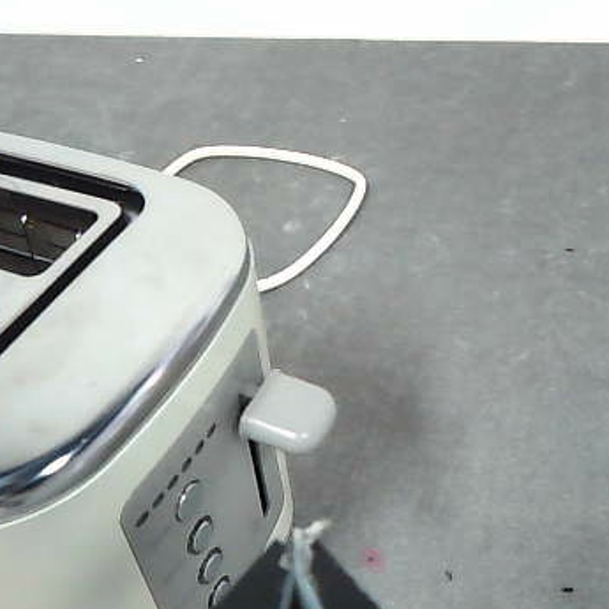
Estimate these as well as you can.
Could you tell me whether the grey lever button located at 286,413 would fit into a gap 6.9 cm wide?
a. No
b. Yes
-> b
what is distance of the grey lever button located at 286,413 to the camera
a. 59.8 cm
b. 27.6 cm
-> b
